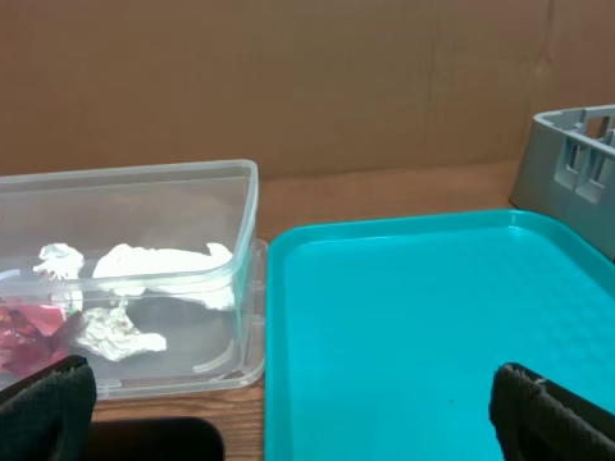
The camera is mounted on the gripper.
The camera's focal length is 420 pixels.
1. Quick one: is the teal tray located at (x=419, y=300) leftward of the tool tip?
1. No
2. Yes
1
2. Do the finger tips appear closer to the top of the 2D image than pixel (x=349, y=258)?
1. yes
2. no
2
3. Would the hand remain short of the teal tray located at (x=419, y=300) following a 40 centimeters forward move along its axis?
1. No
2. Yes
1
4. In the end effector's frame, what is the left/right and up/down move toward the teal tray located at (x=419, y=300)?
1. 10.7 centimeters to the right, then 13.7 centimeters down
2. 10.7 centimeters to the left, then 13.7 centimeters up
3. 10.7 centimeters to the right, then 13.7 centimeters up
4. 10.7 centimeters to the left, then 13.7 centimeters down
1
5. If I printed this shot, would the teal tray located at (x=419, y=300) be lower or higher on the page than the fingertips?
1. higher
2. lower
1
